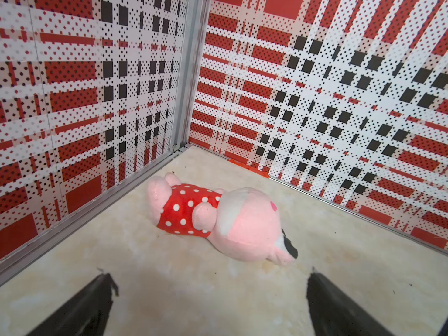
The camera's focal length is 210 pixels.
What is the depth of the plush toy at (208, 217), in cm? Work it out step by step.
Real size ≈ 17.2 cm
Opposite edges: (149, 206), (283, 231)
Size in pixels = √((283 - 149)² + (231 - 206)²) = 136 px
Depth = focal length · real size / size in pixels = 210 · 17.2 / 136 = 26.6 cm
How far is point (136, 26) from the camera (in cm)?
32.9
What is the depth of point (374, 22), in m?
0.363
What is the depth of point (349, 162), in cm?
47.9
